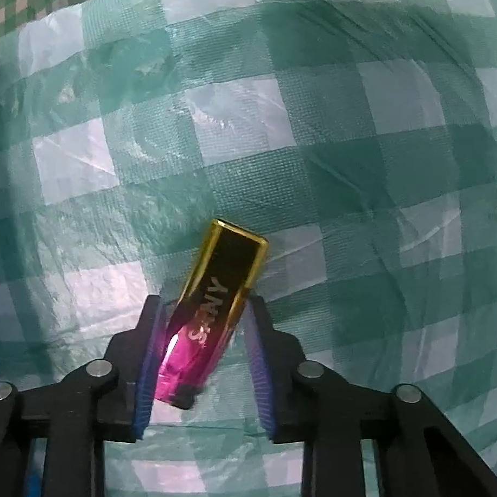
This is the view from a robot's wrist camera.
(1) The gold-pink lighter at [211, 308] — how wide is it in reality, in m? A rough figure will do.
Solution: about 0.02 m
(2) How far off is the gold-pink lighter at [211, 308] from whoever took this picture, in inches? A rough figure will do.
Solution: about 4 in
